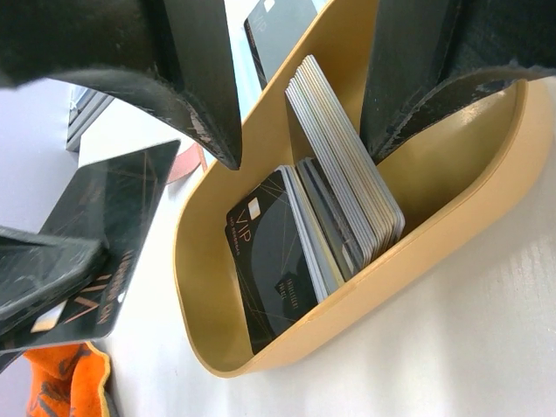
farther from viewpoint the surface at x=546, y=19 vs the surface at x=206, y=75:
The surface at x=206, y=75
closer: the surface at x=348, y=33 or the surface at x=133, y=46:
The surface at x=133, y=46
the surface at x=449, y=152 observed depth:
147 millimeters
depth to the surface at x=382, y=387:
157 millimeters
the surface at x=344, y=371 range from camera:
172 millimeters
